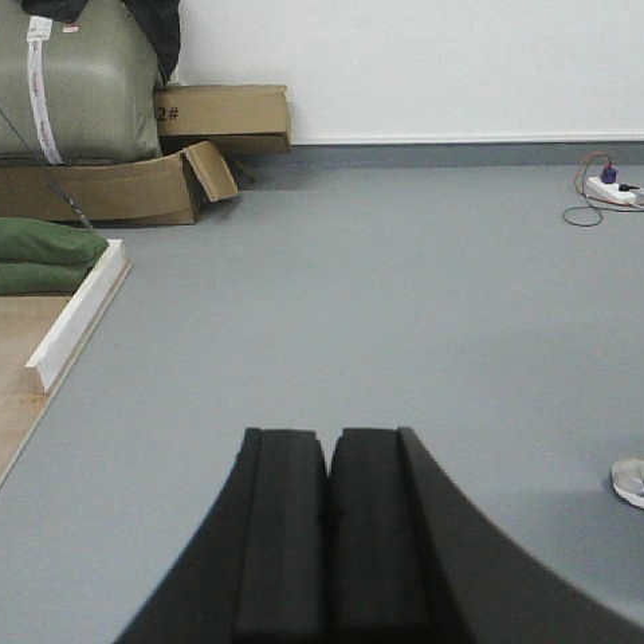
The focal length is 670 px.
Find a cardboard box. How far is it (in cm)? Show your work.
Pixel: (243, 120)
Opposite edges: (222, 86), (223, 152)
Span in pixels = √((223 - 222)² + (152 - 86)²) = 66 px
Real span ≈ 23.8 cm
Distance from the camera = focal length · real span / span in pixels = 670 · 23.8 / 66 = 241.6 cm
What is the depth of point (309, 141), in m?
2.800
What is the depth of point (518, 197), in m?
2.522
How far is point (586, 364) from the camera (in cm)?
164.4
